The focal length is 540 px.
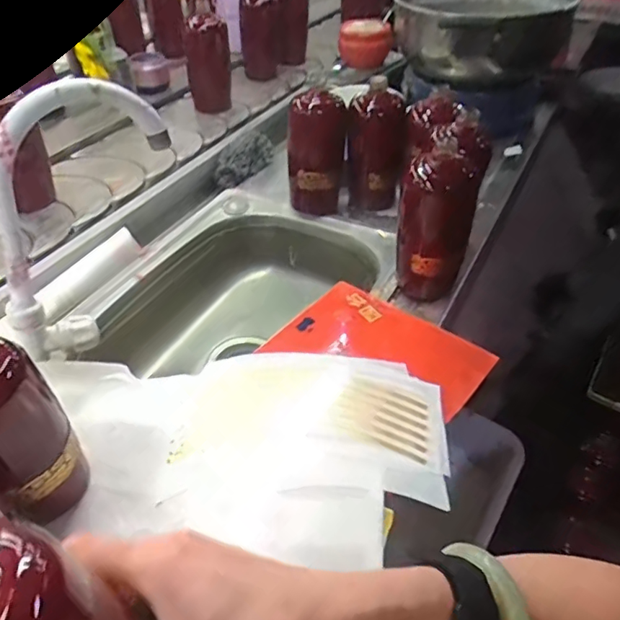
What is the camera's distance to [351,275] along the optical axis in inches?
32.92

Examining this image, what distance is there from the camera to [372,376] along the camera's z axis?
1.876ft

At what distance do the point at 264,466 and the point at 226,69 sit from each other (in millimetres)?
805

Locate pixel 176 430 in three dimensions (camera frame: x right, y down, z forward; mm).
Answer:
(-130, 117, 522)

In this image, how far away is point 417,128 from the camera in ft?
2.333

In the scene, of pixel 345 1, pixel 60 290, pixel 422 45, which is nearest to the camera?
pixel 60 290

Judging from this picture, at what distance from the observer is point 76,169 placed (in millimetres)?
877

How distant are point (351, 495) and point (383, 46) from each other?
2.874ft

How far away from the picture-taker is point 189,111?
3.484 feet

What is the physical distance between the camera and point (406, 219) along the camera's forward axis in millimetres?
631

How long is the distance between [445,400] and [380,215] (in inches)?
14.19

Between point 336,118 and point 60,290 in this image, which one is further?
point 336,118

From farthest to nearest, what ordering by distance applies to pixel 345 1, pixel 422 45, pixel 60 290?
pixel 345 1 → pixel 422 45 → pixel 60 290

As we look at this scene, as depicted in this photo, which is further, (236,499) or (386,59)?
(386,59)

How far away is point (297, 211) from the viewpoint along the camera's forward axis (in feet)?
2.773

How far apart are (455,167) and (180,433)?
395 mm

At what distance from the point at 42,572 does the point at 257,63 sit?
115.7 cm

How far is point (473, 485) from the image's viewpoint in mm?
1062

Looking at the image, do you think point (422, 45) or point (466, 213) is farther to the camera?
point (422, 45)

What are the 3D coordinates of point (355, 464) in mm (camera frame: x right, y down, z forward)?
(42, 144, 499)

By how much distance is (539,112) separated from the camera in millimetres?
1012

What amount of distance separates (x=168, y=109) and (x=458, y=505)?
38.19 inches

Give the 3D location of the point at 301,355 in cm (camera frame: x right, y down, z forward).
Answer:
(-0.9, 5.0, 59.2)
